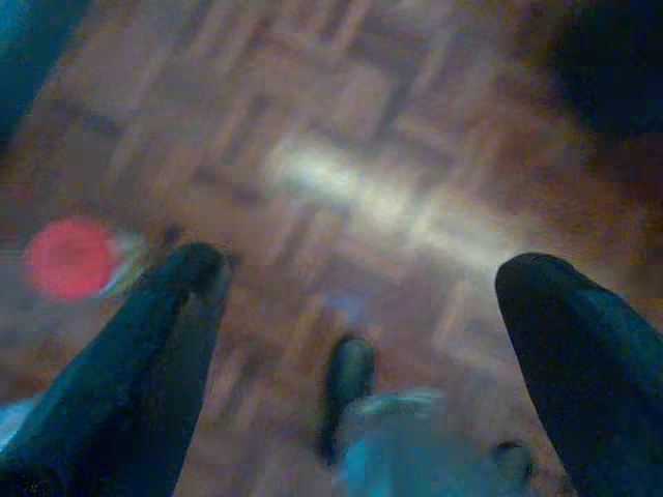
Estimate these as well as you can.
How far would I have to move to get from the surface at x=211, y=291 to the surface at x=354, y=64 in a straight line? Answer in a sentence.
The estimated distance from the surface at x=354, y=64 to the surface at x=211, y=291 is 668 mm.

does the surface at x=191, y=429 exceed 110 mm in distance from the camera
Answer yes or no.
No.

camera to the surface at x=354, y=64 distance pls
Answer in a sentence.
Measured from the camera, the surface at x=354, y=64 is 677 mm away.

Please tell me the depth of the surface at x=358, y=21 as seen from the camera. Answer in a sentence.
Relative to the camera, the surface at x=358, y=21 sits at a depth of 679 mm.

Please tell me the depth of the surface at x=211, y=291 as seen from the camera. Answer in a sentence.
The surface at x=211, y=291 appears at a camera distance of 85 mm.

